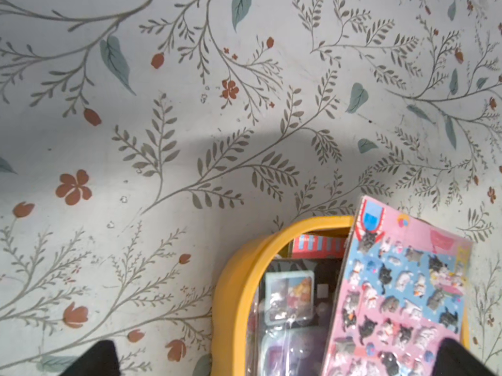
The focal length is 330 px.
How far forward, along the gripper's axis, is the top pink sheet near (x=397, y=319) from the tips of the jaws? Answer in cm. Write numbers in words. six centimetres
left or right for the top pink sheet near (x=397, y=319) right
